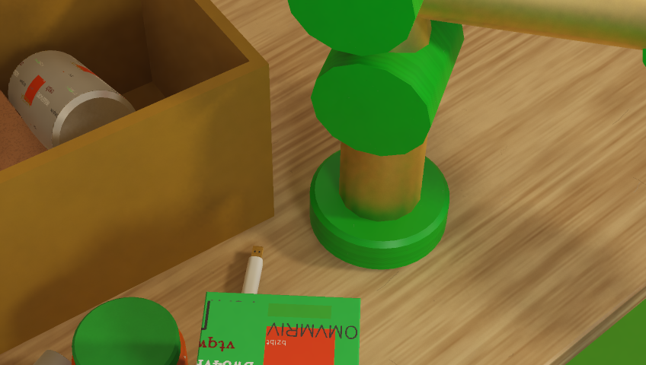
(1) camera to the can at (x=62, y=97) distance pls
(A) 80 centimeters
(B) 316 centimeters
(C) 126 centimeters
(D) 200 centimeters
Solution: A
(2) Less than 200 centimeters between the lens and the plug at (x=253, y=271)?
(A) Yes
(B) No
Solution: A
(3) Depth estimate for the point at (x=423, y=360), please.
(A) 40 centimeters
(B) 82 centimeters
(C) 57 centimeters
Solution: B
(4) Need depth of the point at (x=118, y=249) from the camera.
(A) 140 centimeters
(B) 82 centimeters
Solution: B
